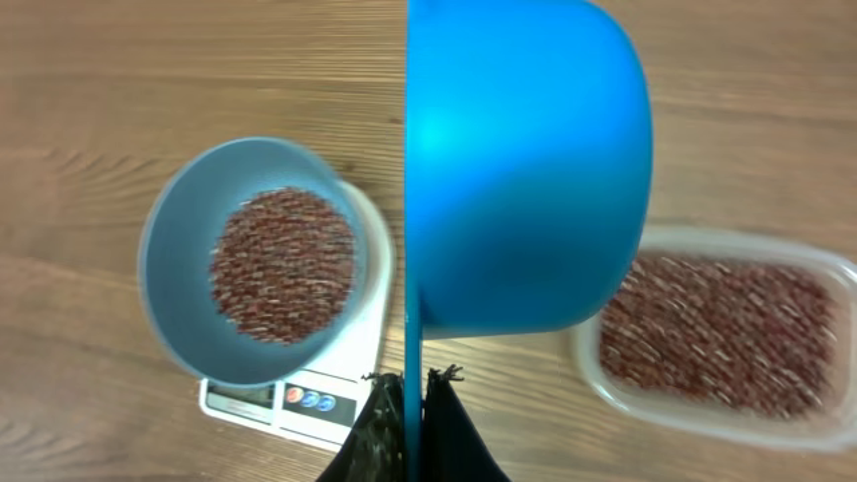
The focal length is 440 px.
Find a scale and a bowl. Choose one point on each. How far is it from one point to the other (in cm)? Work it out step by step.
Scale: pixel (304, 409), depth ~ 35.3 cm
Bowl: pixel (251, 166), depth ~ 32.2 cm
Difference across the image ~ 19.5 cm
Depth difference = 35.3 - 32.2 = 3.1 cm
Total distance = sqrt(difference across the image**2 + depth difference**2) = sqrt(19.5**2 + 3.1**2) = 19.7 cm
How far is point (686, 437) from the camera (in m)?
0.311
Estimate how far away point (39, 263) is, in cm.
44.8
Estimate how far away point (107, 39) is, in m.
0.467
